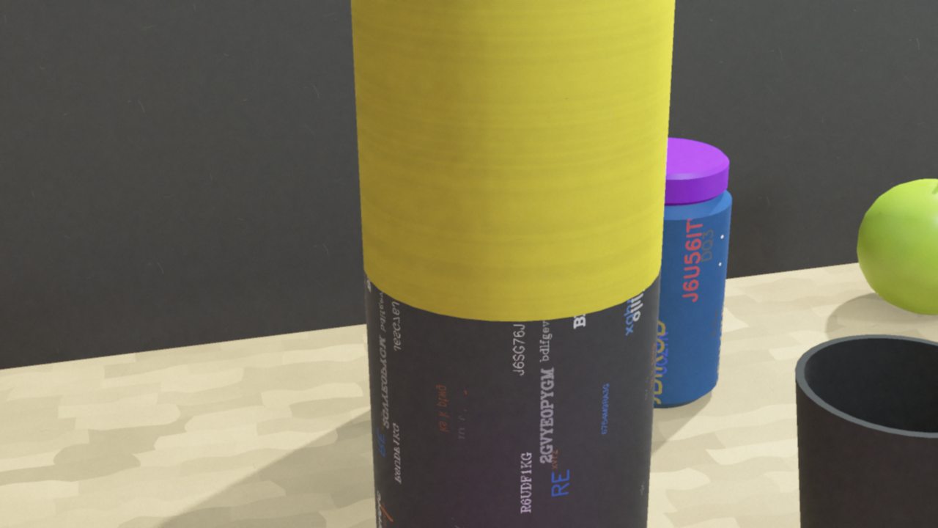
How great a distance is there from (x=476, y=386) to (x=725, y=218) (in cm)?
26.0

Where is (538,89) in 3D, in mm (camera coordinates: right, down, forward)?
(17, -43, 305)

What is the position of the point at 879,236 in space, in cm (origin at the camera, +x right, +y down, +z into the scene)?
(22.0, -1.5, 66.6)

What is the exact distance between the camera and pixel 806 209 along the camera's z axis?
0.86 meters

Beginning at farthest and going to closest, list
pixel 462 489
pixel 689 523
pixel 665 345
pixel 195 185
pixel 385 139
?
1. pixel 195 185
2. pixel 665 345
3. pixel 689 523
4. pixel 462 489
5. pixel 385 139

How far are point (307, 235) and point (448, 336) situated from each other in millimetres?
450

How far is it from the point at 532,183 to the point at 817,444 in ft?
0.55

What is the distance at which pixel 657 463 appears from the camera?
0.55m

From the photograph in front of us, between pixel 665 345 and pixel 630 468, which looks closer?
pixel 630 468

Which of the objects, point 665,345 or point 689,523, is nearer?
point 689,523

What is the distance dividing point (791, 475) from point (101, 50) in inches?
17.20

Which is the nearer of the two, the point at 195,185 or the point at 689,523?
the point at 689,523

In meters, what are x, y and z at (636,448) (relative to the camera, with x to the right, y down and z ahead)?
(0.049, 0.054, 0.366)

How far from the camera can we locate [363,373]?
0.63 meters

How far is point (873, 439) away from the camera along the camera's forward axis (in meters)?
0.40

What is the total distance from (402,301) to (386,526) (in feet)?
0.27

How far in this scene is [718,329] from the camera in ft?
1.93

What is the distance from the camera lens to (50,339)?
75.5cm

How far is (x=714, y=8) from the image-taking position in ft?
2.58

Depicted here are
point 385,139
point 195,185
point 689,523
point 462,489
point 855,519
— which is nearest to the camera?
point 385,139

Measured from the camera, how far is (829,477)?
1.370ft

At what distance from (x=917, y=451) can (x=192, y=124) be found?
1.555 ft

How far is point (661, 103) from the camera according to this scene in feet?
1.08
